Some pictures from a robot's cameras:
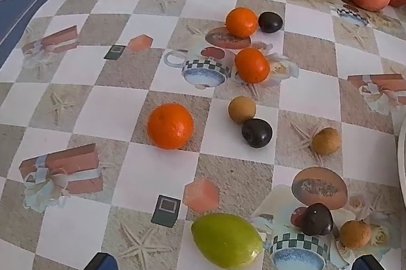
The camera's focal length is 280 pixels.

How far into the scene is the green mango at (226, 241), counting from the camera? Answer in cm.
19.1
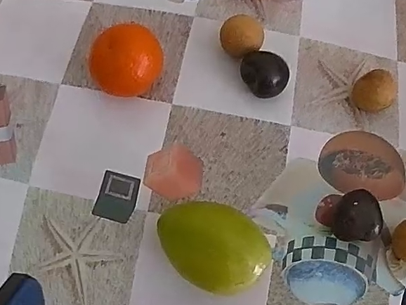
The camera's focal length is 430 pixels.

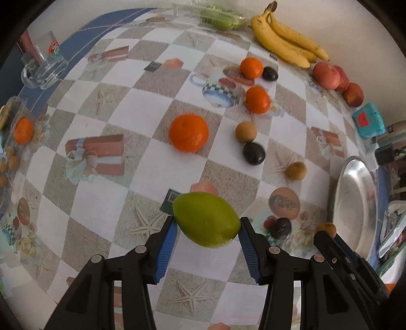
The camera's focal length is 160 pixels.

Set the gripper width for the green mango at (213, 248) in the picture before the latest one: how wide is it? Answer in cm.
5.0
